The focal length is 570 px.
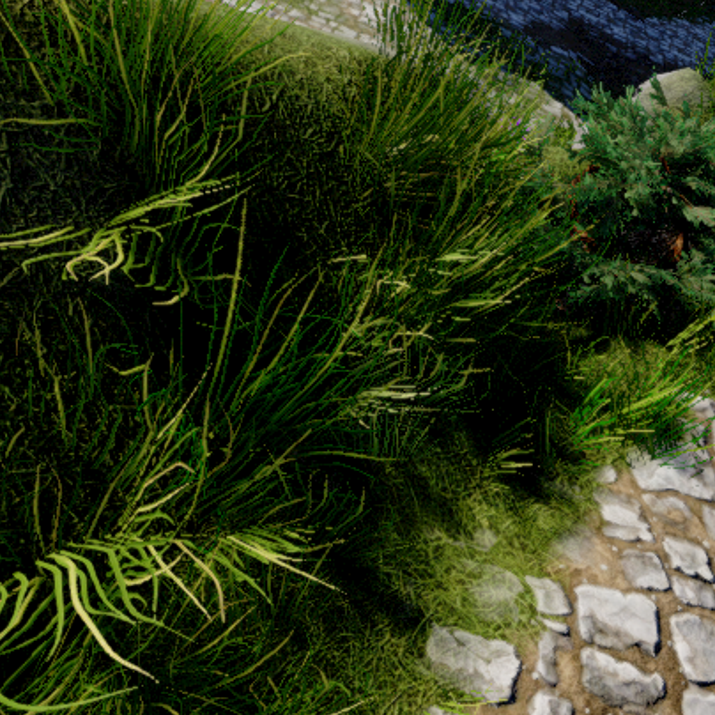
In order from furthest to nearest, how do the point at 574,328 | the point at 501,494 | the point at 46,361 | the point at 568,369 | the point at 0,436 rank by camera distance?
1. the point at 574,328
2. the point at 568,369
3. the point at 501,494
4. the point at 46,361
5. the point at 0,436

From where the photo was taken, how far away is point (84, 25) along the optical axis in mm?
2208

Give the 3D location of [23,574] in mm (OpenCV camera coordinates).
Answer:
(-1010, 671, 1804)

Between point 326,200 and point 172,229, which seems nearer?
point 172,229

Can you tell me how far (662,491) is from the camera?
2.85 meters

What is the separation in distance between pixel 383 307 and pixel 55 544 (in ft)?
5.54

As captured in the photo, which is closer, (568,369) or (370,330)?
(370,330)

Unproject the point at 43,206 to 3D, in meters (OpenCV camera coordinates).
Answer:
(-1.11, -0.53, 2.18)

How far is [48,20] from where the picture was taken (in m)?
2.34

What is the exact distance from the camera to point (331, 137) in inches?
122

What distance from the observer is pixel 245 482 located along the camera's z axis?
219 centimetres

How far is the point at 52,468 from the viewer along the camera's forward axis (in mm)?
1833

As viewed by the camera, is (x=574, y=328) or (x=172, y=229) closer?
(x=172, y=229)

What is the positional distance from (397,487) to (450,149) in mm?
1971

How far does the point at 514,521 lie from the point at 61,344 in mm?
2097

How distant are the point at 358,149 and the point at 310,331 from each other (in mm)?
967

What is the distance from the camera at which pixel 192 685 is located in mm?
1851

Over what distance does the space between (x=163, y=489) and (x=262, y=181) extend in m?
1.49

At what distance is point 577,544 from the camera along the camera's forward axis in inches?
99.3

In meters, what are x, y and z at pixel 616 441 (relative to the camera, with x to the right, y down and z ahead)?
(1.51, 0.49, 3.13)

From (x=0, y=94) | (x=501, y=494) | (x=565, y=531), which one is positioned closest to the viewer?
(x=0, y=94)

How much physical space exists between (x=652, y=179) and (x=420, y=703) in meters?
3.74

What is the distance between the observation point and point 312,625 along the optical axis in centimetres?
210
